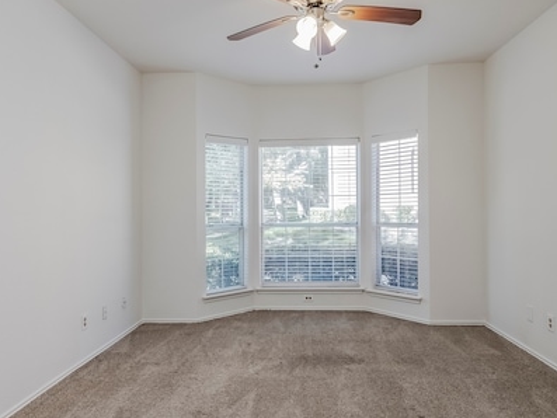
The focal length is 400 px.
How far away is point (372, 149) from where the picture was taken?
461 cm

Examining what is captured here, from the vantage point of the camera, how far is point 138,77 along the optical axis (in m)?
4.38

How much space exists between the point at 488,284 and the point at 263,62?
321 cm

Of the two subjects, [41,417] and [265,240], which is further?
[265,240]

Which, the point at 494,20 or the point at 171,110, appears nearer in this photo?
the point at 494,20

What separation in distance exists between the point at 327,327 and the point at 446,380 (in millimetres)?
1510

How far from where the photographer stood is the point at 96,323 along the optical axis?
3.50 m

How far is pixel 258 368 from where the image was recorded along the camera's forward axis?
3.09m

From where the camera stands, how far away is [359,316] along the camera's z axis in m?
4.47

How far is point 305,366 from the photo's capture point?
3094 millimetres

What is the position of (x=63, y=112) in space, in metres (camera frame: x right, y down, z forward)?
(-1.58, -0.71, 3.07)

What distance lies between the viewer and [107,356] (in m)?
3.44

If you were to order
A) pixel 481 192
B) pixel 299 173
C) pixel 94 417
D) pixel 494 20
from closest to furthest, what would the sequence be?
pixel 94 417, pixel 494 20, pixel 481 192, pixel 299 173

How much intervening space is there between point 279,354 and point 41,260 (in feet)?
6.27

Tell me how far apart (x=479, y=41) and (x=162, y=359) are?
3877 mm

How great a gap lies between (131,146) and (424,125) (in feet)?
10.0

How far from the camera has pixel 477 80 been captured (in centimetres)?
402

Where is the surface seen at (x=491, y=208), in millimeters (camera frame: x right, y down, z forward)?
(2146, -8, 3875)

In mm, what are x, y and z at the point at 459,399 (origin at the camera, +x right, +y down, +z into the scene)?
(1152, 1203, 2478)

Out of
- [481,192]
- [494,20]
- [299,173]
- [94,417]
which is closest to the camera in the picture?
[94,417]

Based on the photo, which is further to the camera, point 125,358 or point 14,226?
point 125,358

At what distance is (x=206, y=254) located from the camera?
4.51 metres

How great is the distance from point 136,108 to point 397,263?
3305 mm
